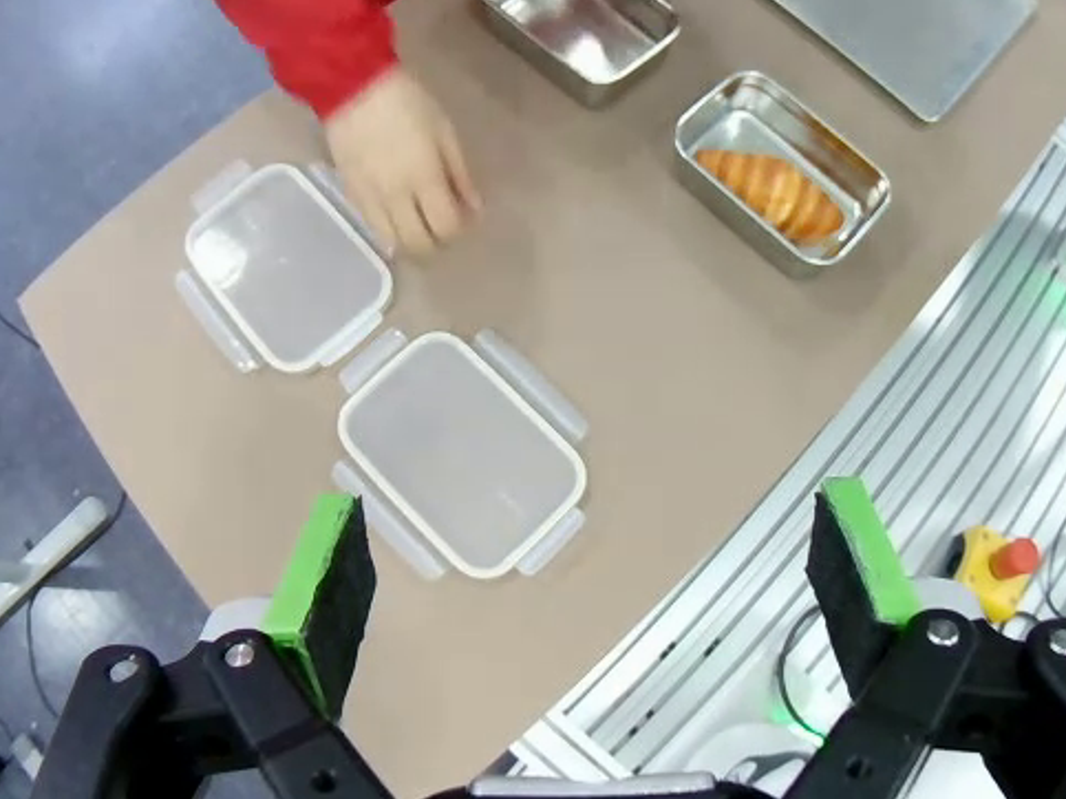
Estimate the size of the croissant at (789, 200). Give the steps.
Physical size ≈ 11.8 cm
Opposite edges: (729, 150), (829, 233)
Size in pixels = √((829 − 729)² + (233 − 150)²) = 130 px
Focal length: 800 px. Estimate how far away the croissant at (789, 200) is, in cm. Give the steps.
Distance from the camera = focal length × physical size ÷ size in pixels = 800 × 11.8 ÷ 130 = 72.6 cm
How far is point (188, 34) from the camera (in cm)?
185.5
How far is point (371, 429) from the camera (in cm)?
62.5
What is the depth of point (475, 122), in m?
0.741
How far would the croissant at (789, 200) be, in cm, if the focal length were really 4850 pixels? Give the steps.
Distance from the camera = focal length × physical size ÷ size in pixels = 4850 × 11.8 ÷ 130 = 440.2 cm
